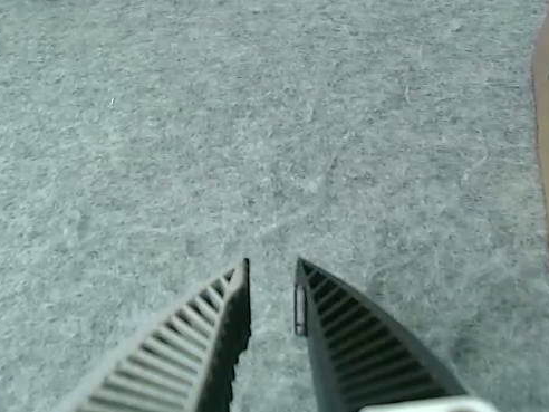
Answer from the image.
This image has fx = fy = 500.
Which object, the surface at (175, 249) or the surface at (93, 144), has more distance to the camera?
surface at (93, 144)
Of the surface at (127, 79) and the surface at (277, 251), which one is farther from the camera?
surface at (127, 79)
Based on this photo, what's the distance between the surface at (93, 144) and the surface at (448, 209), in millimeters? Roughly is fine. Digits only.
223
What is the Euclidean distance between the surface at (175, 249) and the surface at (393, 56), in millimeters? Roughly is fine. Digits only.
203
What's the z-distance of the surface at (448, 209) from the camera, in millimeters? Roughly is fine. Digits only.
265
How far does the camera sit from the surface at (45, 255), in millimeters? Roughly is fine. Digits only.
289
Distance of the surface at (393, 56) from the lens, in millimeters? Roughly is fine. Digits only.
350
